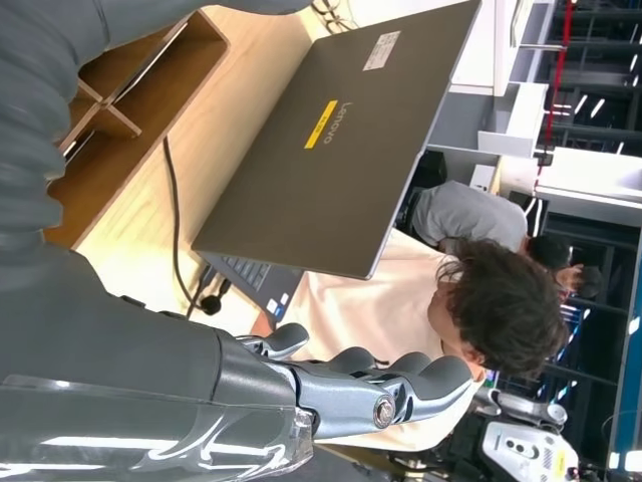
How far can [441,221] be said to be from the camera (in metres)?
2.395

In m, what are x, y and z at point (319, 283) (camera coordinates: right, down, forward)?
(-0.002, 0.100, 1.020)

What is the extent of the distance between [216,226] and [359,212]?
0.196 m

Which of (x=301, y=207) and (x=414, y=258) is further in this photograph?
(x=414, y=258)

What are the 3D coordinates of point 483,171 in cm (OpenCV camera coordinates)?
(114.2, -49.1, 297.2)

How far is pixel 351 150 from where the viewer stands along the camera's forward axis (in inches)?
17.50

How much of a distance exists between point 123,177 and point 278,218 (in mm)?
203

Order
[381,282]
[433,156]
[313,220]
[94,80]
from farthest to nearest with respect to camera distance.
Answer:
[433,156]
[381,282]
[313,220]
[94,80]

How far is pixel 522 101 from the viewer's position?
18.079 feet

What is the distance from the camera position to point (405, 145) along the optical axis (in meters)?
0.401

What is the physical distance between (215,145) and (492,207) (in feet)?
6.604

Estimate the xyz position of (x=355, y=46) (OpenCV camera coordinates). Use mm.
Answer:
(45, -250, 557)

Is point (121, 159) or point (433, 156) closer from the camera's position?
point (121, 159)

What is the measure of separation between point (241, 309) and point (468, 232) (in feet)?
6.167

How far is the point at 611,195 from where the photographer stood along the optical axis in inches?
221.34

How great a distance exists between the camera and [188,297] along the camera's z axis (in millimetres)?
523

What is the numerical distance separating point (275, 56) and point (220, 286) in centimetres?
30.7

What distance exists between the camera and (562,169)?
5.848 m

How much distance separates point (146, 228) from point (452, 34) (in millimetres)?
383

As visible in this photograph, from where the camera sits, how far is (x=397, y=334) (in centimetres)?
94.0

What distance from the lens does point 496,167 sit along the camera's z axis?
293.5 cm

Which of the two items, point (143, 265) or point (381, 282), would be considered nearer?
point (143, 265)

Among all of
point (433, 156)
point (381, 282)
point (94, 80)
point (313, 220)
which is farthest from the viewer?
point (433, 156)
